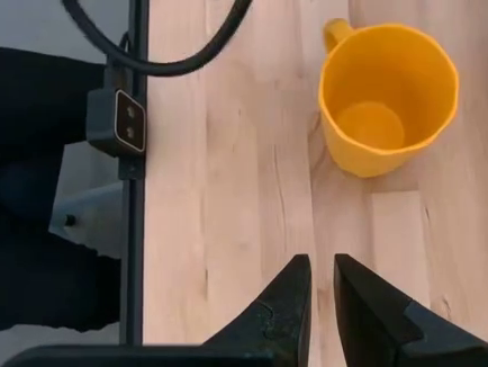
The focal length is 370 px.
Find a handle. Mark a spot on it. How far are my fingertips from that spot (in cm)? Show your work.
Where the fingertips would meet: pixel (326, 268), depth ≈ 10.9 cm
Handle: pixel (336, 29), depth ≈ 27.6 cm
Forward = object depth - fingertip depth = 27.6 - 10.9 = 16.7 cm
Right of the fingertips ≈ 2.4 cm
Down from the fingertips ≈ -15.2 cm
Distance = sqrt(forward^2 + right^2 + down^2) = sqrt(16.7^2 + 2.4^2 + (-15.2)^2) = 22.7 cm
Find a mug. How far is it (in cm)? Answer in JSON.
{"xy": [389, 74], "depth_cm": 26.5}
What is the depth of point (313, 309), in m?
0.304
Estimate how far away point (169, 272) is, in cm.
31.5
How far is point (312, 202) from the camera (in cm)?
32.0
